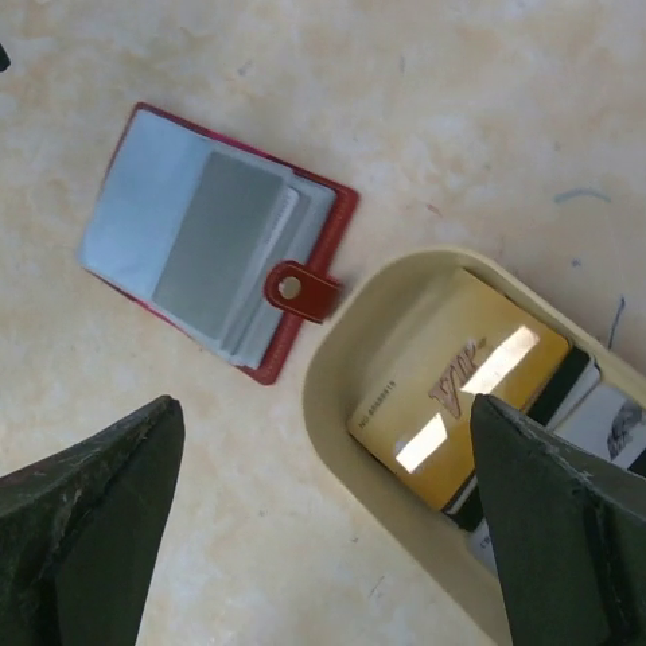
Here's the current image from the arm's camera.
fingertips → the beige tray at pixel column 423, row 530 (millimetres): 109
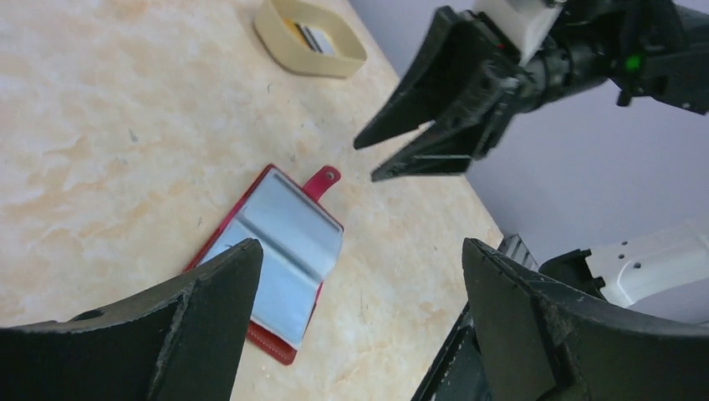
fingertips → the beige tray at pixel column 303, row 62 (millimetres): 378
